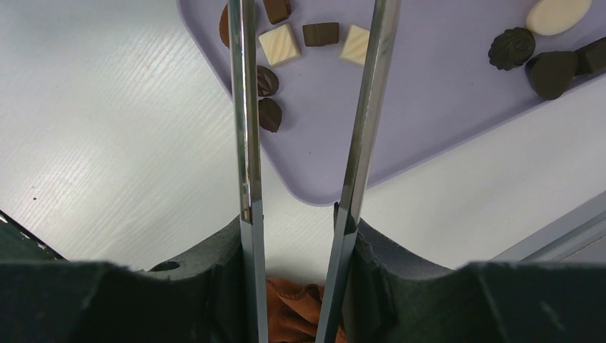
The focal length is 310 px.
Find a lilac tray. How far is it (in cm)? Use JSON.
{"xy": [451, 96], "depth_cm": 24.8}
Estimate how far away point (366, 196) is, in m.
0.287
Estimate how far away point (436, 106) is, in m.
0.252
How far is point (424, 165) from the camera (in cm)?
27.3
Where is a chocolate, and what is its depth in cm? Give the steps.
Location: (514, 44)
Edges: (503, 33), (519, 65)
Span in pixels = sqrt((519 - 503)**2 + (65 - 33)**2) = 36 px
True span ~ 2.7 cm
Depth = focal length * true span / span in pixels = 310 * 2.7 / 36 = 23.2 cm
